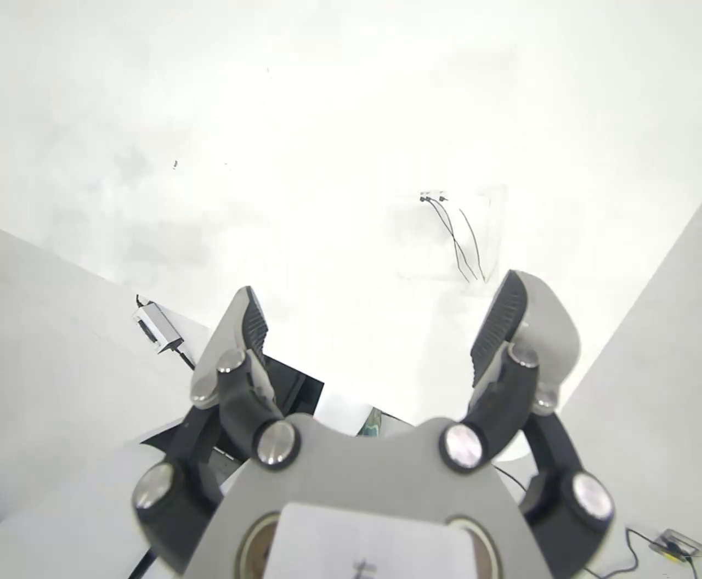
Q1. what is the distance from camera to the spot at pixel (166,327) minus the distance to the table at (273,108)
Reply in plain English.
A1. Measured from the camera, the spot at pixel (166,327) sits behind the table at (273,108) by 42.5 inches.

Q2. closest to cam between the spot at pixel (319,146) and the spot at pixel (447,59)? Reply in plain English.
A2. In the comparison between the spot at pixel (319,146) and the spot at pixel (447,59), the closer to the camera is the spot at pixel (447,59).

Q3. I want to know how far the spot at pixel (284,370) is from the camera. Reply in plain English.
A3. The depth at the spot at pixel (284,370) is 30.3 inches.

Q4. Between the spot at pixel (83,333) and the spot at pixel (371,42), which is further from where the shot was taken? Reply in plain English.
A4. Given the spot at pixel (371,42) and the spot at pixel (83,333), the farther one from the lens is the spot at pixel (83,333).

